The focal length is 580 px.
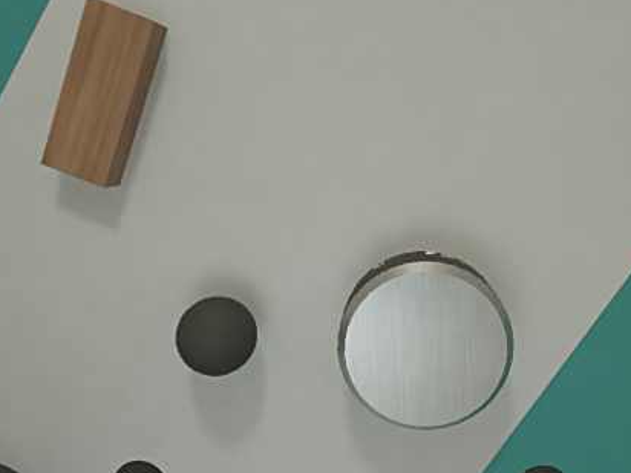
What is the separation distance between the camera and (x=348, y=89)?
11.36 inches

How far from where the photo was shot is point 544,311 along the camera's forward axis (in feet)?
0.963

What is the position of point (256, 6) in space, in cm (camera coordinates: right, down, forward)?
(-2.8, -11.2, 28.8)

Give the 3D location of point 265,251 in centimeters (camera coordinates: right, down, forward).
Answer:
(-2.6, 0.8, 30.7)

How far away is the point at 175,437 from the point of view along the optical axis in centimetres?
33.1

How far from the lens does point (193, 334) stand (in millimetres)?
279

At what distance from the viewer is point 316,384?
12.44 inches

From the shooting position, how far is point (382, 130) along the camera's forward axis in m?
0.290

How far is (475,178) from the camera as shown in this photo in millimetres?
287

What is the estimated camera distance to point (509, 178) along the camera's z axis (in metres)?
0.285
